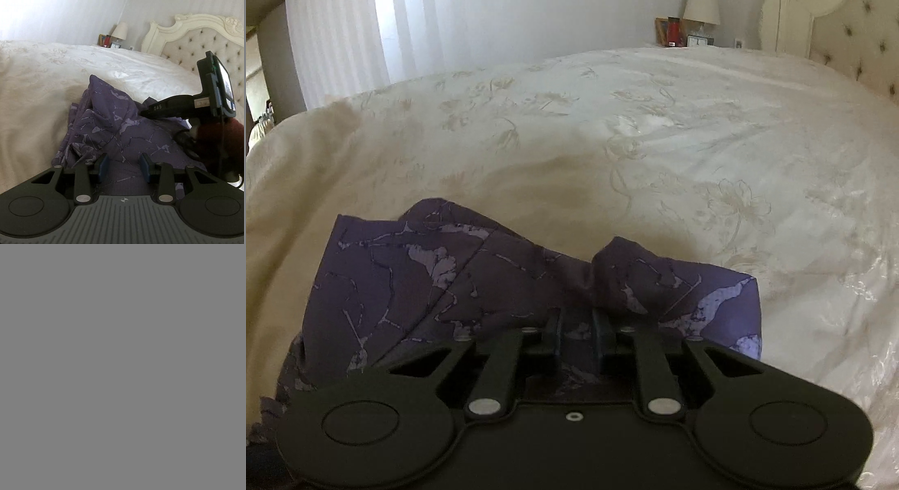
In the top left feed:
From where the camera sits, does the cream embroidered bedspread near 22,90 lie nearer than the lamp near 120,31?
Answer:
Yes
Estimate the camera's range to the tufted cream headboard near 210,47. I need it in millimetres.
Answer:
~1116 mm
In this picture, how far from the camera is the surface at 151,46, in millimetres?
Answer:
~1507 mm
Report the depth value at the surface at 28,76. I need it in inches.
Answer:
~11.1 in
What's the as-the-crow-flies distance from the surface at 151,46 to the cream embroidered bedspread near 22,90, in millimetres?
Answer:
~1630 mm
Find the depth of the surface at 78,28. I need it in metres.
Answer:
~1.254 m
